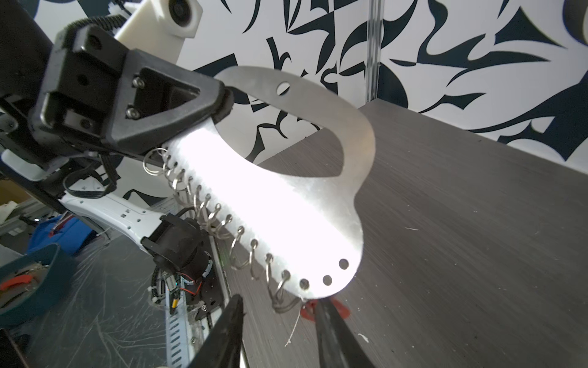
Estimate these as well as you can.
Question: In this picture, how far from the camera is the spot at (106,111)? Tell me briefly.
Answer: Looks like 14.1 centimeters.

Question: What is the true 3D distance from the red-tagged key at (344,312) to the plate at (285,204)? Answer in a sentence.
Answer: It's about 4.7 centimeters.

Question: Is the spot at (310,93) further away from the camera than the red-tagged key at (344,312)?
Answer: yep

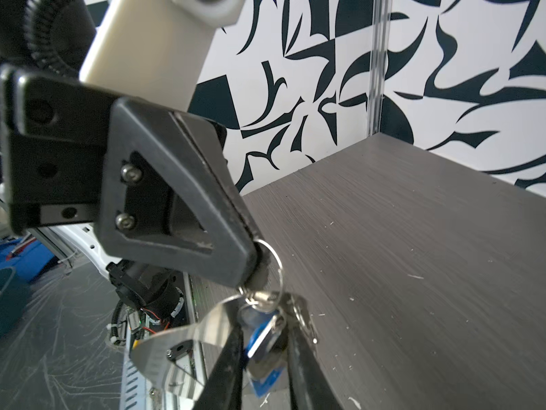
Question: In this picture, how far from the camera is the blue-tagged key at (260,339)? Tell me briefly.
Answer: Looks like 8.6 centimeters.

Question: What is the true 3D distance from the blue-tagged key at (260,339) to the spot at (381,237)? Answer in a sentence.
Answer: It's about 45.1 centimeters.

Question: Is the spot at (190,54) further away from the camera than the spot at (372,363)?
Answer: nope

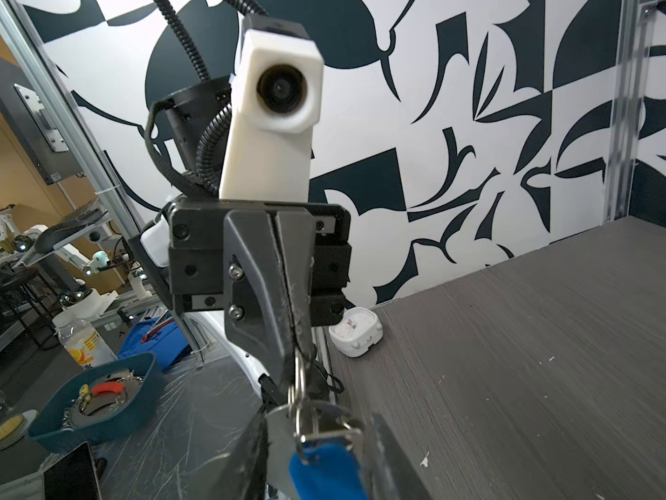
Question: In this picture, how far from the camera is the spot at (248,69)? Tell me briefly.
Answer: Looks like 12.3 centimeters.

Question: What is the true 3D distance from the small white clock at (356,330) to the spot at (248,69)? Answer in a sentence.
Answer: It's about 52.5 centimeters.

Question: Is the spot at (303,343) further away from the camera than the small white clock at (356,330)?
Answer: nope

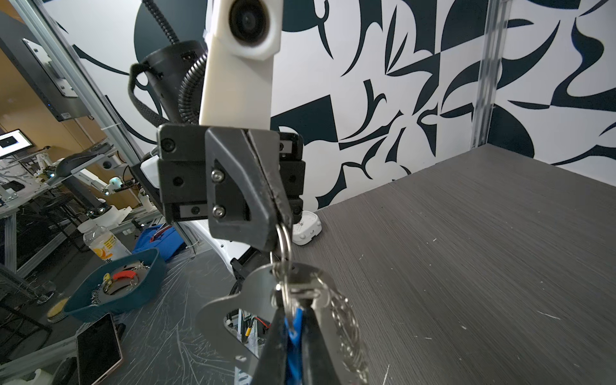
Question: In this picture, how far from the camera is the spot at (337,354)? Tell me briefly.
Answer: Looks like 8.1 centimeters.

Question: What is the true 3D distance from the spot at (444,291) to the dark blue bin at (143,290)? Answer in a sentence.
Answer: It's about 69.6 centimeters.

Question: Is the table at (466,250) further away from the camera than the dark blue bin at (143,290)?
Answer: nope

